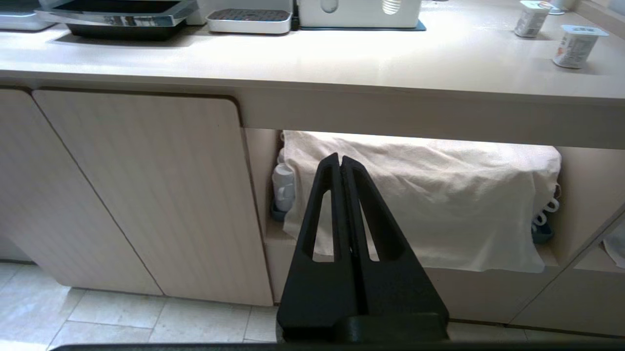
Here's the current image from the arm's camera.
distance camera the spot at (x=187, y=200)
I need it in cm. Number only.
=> 77.2
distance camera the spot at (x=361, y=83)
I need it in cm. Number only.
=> 53.4
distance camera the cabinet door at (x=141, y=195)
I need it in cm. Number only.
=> 77.6
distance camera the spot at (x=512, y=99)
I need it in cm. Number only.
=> 52.1
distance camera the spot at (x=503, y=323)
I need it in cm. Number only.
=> 110.5
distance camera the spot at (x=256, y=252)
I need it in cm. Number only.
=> 89.7
